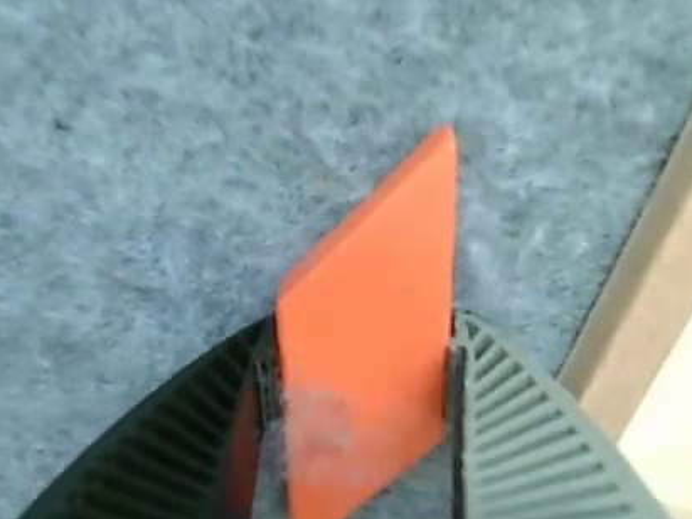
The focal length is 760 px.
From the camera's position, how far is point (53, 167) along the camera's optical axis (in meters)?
0.11

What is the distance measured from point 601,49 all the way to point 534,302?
0.132ft

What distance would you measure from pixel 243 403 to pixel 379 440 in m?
0.03

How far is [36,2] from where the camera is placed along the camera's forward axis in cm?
10.3

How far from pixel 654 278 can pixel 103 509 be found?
0.265ft

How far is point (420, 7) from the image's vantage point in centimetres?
10.4

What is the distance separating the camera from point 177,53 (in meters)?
0.11

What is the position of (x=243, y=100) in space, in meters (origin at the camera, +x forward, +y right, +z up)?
(0.109, -0.015, 0.023)

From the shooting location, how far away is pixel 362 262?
108mm

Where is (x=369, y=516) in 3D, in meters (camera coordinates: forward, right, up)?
(0.140, 0.004, -0.046)

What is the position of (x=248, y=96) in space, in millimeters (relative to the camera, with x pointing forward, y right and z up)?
(109, -14, 23)

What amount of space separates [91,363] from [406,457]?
0.05 metres

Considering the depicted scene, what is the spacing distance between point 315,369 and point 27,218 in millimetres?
49

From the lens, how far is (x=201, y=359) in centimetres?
11.3

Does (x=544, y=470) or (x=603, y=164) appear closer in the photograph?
(x=544, y=470)

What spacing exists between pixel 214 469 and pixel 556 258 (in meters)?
0.06

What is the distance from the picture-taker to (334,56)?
0.11 meters

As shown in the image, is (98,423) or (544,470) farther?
(98,423)

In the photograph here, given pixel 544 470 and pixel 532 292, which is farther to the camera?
pixel 532 292

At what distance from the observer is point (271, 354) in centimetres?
11.8

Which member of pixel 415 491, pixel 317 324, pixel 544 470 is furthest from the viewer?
pixel 415 491

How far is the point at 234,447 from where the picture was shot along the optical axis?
10.2 cm

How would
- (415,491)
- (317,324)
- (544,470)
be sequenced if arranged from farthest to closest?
(415,491)
(317,324)
(544,470)
